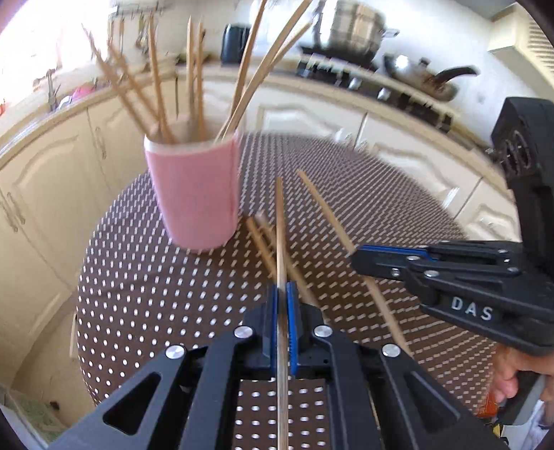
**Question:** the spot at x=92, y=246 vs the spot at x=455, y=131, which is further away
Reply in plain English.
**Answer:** the spot at x=455, y=131

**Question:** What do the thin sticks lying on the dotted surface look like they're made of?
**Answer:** They look like they're made of wood.

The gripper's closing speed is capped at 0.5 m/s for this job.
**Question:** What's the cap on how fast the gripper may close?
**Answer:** The gripper's closing speed is capped at 0.5 m/s.

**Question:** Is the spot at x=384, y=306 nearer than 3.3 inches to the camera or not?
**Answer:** No.

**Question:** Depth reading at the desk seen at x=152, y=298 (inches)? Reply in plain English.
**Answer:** That's 6.3 inches.

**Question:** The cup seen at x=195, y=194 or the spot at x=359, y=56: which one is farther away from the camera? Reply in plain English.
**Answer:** Probably the spot at x=359, y=56.

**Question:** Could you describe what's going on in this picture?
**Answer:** A black gripper reaches over a dark, polka-dotted surface in a kitchen, with a few thin sticks lying on it. A pink container holding more sticks stands nearby, and cookware sits on the counter behind. A hand is visible at the right edge, near a second black device.

